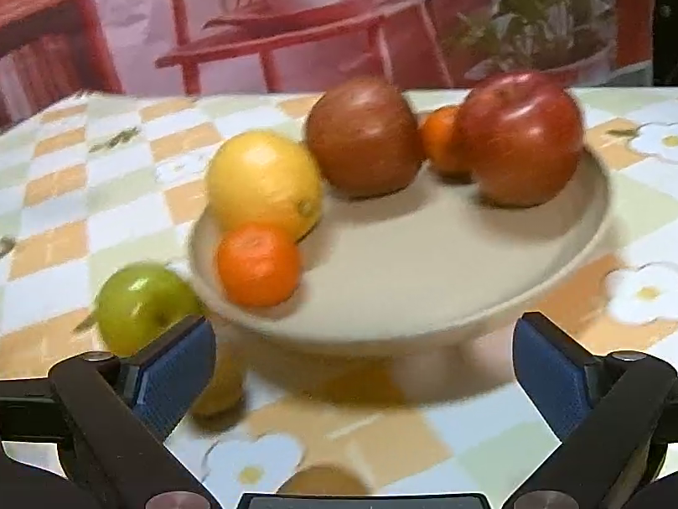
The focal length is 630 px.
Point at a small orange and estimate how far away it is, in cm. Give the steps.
Position in the image: (259, 266)
Endpoints: (215, 266), (301, 266)
Apparent size = 301 - 215 = 86 px
Physical size ≈ 3.6 cm
Depth = focal length * physical size / apparent size = 630 * 3.6 / 86 = 26.4 cm
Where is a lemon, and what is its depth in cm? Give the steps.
Position in the image: (264, 175)
Endpoints: (206, 175), (322, 190)
Apparent size = sqrt((322 - 206)^2 + (190 - 175)^2) = 117 px
Physical size ≈ 5.7 cm
Depth = focal length * physical size / apparent size = 630 * 5.7 / 117 = 30.7 cm
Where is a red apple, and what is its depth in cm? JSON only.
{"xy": [520, 126], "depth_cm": 26.4}
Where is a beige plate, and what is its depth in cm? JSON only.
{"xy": [422, 266], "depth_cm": 27.2}
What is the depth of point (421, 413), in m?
0.20
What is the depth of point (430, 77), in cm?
108.0
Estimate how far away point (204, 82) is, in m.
0.95
